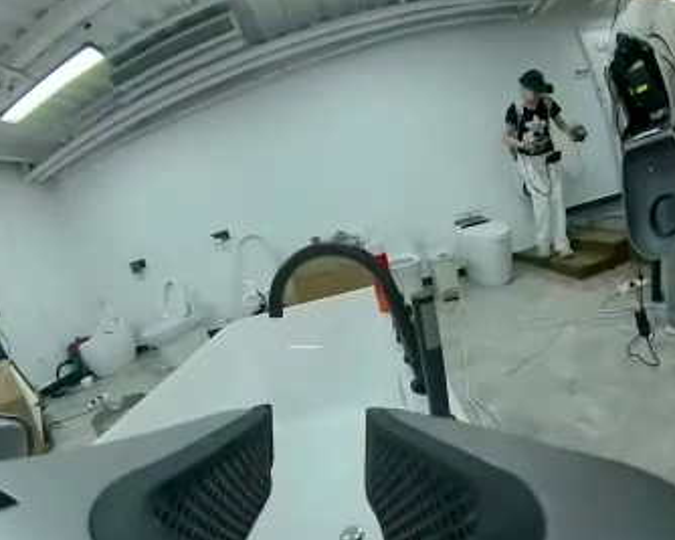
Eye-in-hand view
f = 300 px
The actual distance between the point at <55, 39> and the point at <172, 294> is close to 2.99 m.
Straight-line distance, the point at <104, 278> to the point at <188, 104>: 2.89 m.
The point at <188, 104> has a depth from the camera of 3.37 m.
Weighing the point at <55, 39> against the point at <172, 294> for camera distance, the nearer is the point at <55, 39>.
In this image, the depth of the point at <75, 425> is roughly 2.00 m.
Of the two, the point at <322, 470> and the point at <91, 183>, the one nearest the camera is the point at <322, 470>.
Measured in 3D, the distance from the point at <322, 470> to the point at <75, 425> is 2.46 m.
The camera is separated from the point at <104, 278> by 3.90 m.
